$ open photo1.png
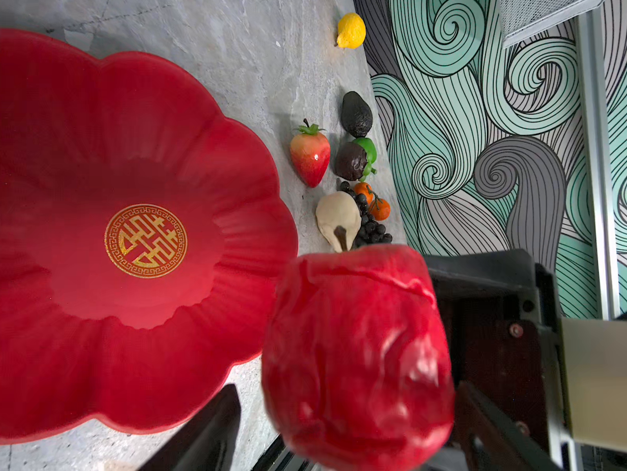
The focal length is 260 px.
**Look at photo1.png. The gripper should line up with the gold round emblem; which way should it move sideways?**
left

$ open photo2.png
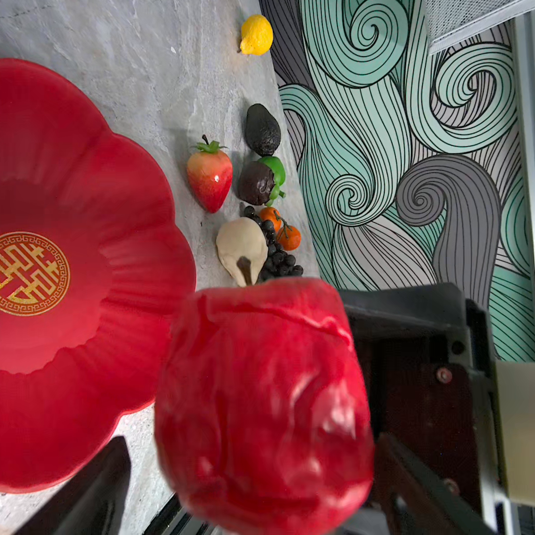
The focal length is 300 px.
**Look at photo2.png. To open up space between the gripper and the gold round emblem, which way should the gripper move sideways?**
right

